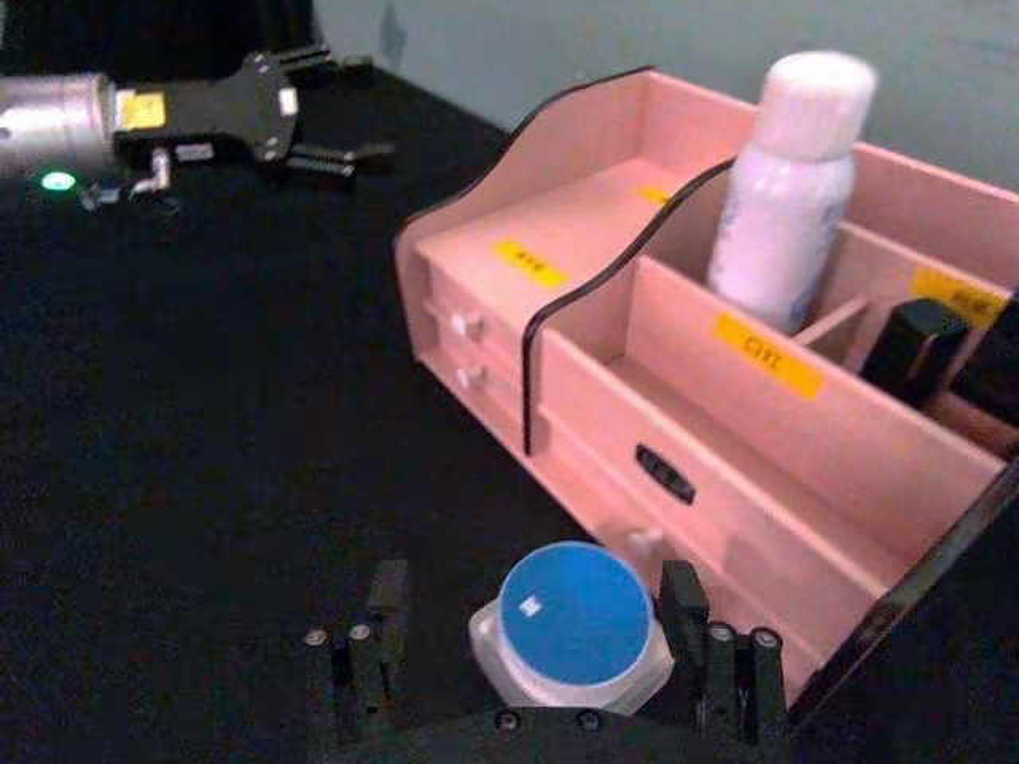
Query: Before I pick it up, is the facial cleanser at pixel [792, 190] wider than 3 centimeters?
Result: Yes
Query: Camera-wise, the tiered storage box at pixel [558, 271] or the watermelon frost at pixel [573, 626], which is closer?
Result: I'd say the watermelon frost.
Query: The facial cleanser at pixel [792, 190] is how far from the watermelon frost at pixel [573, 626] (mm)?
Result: They're about 174 millimeters apart.
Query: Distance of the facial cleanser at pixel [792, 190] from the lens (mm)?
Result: Its depth is about 226 millimeters.
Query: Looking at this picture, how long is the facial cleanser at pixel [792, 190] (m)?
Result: 0.096 meters end to end.
